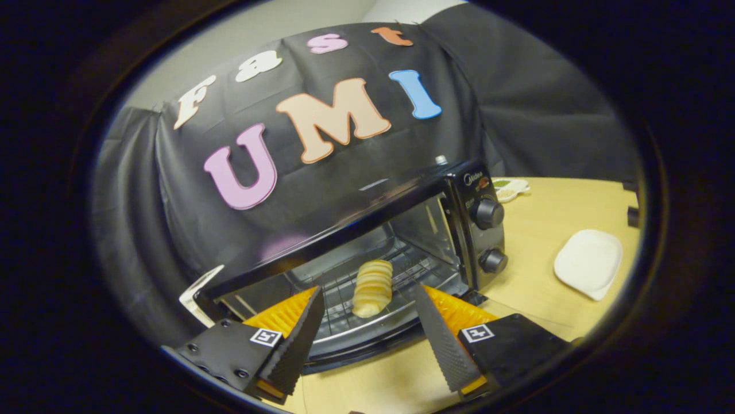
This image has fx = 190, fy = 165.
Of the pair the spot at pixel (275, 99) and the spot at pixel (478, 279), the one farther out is the spot at pixel (275, 99).
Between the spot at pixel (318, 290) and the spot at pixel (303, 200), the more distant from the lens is the spot at pixel (303, 200).
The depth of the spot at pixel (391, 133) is 66 centimeters.
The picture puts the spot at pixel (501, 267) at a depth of 18 centimeters.
